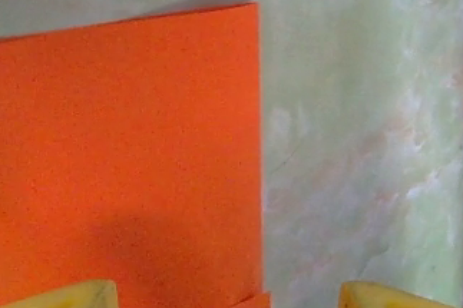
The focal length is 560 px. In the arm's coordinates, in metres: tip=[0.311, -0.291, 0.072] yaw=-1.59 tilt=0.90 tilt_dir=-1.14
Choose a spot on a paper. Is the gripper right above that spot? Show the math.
Paper: at (108, 171)
Going straight down, the gripper lands at: (48, 195)
Offset right in the picture ~ 0.017 m
Offset up in the picture ~ 0.002 m
Picture right, in the arm's axes = (cos(yaw), sin(yaw)) = (cos(-1.59), sin(-1.59)) = (-0.019, -1.000)
Picture up, in the arm's axes = (-sin(yaw), cos(yaw)) = (1.000, -0.019)
Move = offset right * picture right + offset up * picture up = 0.017 * (-0.019, -1.000) + 0.002 * (1.000, -0.019) = (0.002, -0.017) m
Goal = tip + move = (0.311, -0.291) + (0.002, -0.017) = (0.313, -0.308) m
Length of the move = sqrt(0.002**2 + (-0.017)**2) = 0.017 m
Lined up (within 0.02 m)? 0.017 < 0.02, so yes
